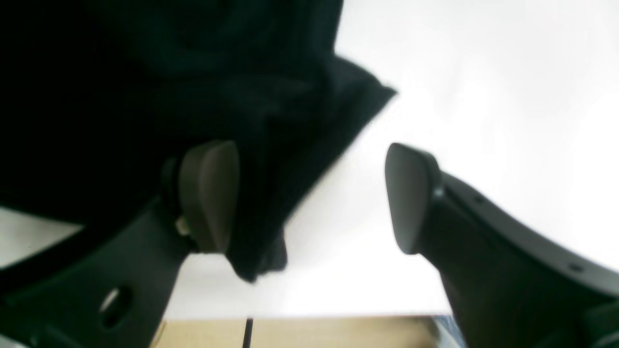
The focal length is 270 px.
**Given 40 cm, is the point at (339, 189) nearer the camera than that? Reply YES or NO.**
YES.

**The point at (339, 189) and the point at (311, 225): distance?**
approx 2.9 cm

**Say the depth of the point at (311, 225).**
It's 16.9 cm away.

